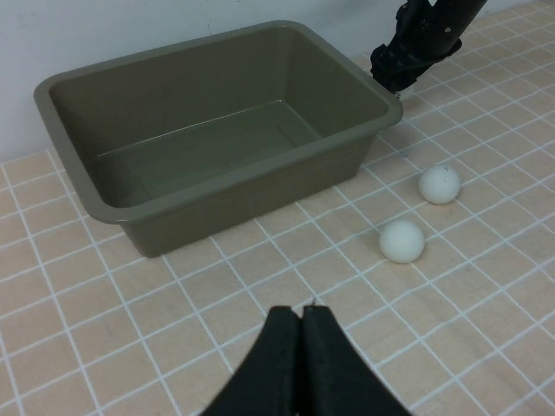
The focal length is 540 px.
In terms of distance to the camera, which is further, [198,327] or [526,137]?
[526,137]

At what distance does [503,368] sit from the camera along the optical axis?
1.401 ft

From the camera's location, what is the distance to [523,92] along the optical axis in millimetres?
737

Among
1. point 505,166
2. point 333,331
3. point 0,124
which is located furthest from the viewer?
point 505,166

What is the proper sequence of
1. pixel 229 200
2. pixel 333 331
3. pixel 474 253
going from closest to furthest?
pixel 333 331, pixel 229 200, pixel 474 253

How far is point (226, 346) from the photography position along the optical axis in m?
0.44

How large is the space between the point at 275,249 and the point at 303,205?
6.9 cm

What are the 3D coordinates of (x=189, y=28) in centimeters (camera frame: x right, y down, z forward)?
(-9.7, -20.0, 60.6)

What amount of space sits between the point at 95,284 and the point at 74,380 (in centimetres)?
9.2

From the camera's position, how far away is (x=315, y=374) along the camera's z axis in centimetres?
8.6

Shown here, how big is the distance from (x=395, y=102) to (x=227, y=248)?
214mm

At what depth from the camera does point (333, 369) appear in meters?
0.09

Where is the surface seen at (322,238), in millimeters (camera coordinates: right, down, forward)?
(44, 30, 526)

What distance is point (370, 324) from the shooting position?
456 millimetres

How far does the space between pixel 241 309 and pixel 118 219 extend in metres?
0.13

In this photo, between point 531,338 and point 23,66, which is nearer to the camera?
point 531,338

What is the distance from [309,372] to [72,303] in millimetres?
419

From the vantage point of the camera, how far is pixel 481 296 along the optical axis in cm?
47.8

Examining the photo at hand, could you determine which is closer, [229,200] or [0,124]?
[229,200]

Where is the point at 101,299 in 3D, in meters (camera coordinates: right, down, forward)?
(-0.152, 0.079, 0.469)

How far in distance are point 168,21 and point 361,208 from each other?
289 millimetres

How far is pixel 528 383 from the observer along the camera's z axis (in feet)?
1.37

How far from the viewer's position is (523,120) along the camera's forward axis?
27.12 inches
